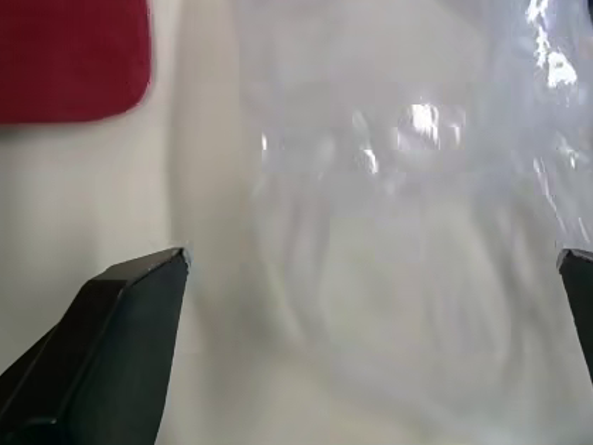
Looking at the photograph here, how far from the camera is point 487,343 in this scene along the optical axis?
254 millimetres

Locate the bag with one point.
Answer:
(445, 211)

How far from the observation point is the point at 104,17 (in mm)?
185

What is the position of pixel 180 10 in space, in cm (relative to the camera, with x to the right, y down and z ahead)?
(-4.3, -7.9, 21.1)

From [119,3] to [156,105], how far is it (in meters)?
0.040

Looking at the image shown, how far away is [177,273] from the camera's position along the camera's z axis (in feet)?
0.324

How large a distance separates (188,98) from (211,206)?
41 millimetres

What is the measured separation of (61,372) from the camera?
0.063m

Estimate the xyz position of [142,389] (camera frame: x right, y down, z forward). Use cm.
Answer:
(-2.1, 2.3, 7.7)

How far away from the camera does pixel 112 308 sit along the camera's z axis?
7.1cm

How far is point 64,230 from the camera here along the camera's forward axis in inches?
5.72

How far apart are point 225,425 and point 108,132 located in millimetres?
92

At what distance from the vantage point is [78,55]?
172mm

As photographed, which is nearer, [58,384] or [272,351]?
[58,384]

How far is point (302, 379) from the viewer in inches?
6.78

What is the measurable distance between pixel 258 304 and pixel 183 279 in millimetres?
74

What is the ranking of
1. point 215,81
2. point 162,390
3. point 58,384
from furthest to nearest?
point 215,81 → point 162,390 → point 58,384
